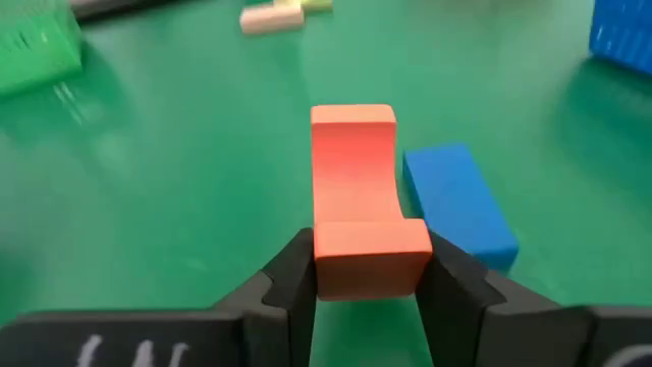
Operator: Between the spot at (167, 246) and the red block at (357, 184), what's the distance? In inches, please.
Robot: 4.0 in
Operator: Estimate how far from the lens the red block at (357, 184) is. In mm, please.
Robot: 113 mm
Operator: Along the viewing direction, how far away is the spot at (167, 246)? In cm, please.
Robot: 15.7 cm
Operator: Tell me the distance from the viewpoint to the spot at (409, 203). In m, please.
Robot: 0.153 m
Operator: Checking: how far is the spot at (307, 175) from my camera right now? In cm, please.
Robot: 17.7 cm
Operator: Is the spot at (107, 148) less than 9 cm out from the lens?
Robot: no
